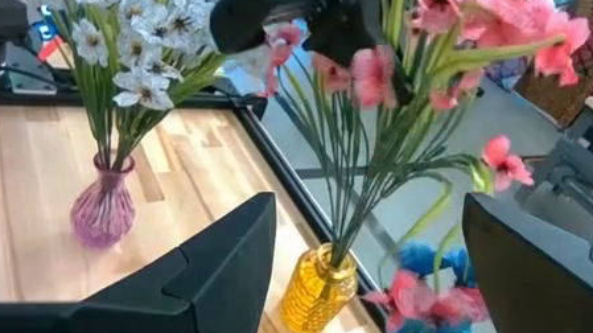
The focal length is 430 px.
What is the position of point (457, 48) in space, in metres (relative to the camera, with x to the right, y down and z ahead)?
(0.090, -0.066, 0.228)

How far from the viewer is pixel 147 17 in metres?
0.280

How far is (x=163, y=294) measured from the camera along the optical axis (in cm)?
6.2

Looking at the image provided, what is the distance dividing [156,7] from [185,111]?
18.82 inches

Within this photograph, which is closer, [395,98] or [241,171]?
[395,98]

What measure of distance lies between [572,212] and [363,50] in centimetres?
321.1

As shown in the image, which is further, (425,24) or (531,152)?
(531,152)

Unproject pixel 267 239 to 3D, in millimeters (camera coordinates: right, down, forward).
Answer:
(-6, 16, 97)

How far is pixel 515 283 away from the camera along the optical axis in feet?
0.261

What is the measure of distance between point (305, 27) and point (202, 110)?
20.02 inches

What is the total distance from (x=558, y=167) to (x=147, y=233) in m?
2.899

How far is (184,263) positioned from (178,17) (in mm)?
233

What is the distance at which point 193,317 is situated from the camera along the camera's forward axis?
0.061 metres

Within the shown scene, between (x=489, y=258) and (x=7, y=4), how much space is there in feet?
2.002

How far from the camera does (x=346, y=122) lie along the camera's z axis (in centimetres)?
37.3

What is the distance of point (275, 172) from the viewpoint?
70.4 centimetres

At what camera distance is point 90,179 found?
1.847 ft

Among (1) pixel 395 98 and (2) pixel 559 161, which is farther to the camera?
(2) pixel 559 161

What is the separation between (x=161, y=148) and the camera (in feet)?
2.141

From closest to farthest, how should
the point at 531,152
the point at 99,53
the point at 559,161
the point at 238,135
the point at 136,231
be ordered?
the point at 99,53, the point at 136,231, the point at 238,135, the point at 559,161, the point at 531,152

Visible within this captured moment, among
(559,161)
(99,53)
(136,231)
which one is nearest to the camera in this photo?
(99,53)

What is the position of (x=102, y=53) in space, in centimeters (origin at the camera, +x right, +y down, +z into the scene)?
(-14.2, -8.4, 32.7)

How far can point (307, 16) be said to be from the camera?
26.5 centimetres
